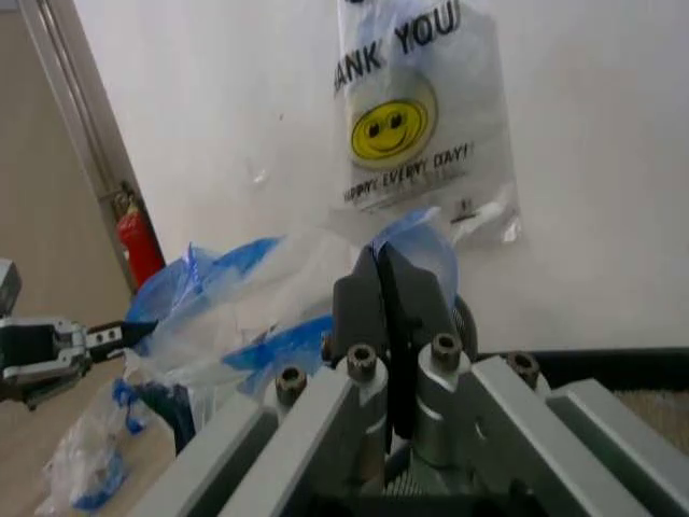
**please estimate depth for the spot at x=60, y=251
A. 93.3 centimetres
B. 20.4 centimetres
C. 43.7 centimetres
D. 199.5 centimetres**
D

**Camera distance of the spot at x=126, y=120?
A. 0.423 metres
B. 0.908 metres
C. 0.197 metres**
B

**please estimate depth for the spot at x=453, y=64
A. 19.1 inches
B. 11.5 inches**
A

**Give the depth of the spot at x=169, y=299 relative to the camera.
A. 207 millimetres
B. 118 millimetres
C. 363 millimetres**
C

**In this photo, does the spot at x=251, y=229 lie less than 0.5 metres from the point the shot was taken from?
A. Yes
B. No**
B

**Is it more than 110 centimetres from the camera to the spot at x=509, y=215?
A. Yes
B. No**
B

